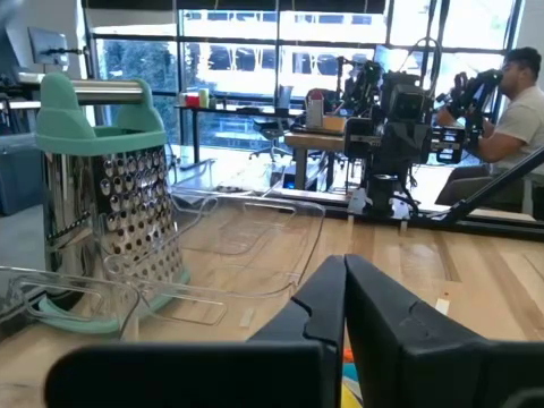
Query: Is the table at (467, 272) or is the surface at (118, 260) the farther one from the camera?
(A) the surface at (118, 260) (B) the table at (467, 272)
Result: (B) the table at (467, 272)
Query: Work out how far the surface at (232, 203) is from the camera's viewpoint.
(A) 540 millimetres (B) 825 millimetres
Result: (B) 825 millimetres
Query: Where along the depth axis is the surface at (266, 332), counting from the camera?
(A) 92 millimetres (B) 62 millimetres
Result: (B) 62 millimetres
Query: camera to the surface at (240, 65) longer than camera to the surface at (330, 145)?
(A) Yes (B) No
Result: (A) Yes
Query: Need depth of the surface at (348, 300) from the camera.
(A) 48 millimetres (B) 85 millimetres (C) 151 millimetres
Result: (B) 85 millimetres
